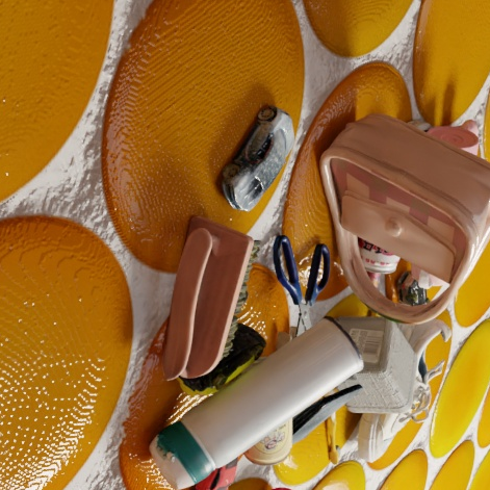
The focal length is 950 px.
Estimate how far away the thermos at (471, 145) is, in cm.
119.4
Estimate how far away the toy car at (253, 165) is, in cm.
88.1
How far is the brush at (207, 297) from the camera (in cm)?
85.6
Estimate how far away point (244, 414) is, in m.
0.911
